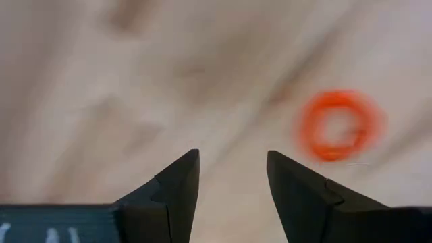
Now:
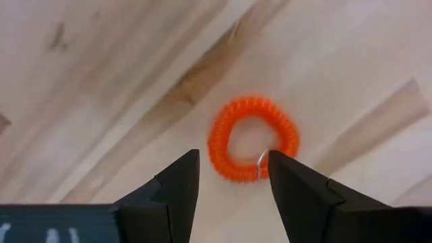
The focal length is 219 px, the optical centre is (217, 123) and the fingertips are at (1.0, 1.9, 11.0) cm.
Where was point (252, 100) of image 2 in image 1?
[334, 96]
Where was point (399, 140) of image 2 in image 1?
out of view
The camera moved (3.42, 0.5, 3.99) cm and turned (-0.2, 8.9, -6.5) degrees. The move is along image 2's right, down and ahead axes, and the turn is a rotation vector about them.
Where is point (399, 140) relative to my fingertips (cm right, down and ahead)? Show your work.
In image 1: out of view, so can't triangulate
Estimated depth ~ 14.4 cm
Right of the camera = (x - centre x) * depth / focal length = (399 - 217) * 14.4 / 219 = 12.0 cm
Down from the camera = (y - centre y) * depth / focal length = (140 - 123) * 14.4 / 219 = 1.1 cm
From the fingertips = (right, down, depth) - fingertips = (12.0, 1.1, 14.4) - (1.0, 1.9, 11.0) = (11.0, -0.8, 3.4) cm
Between the fingers? no
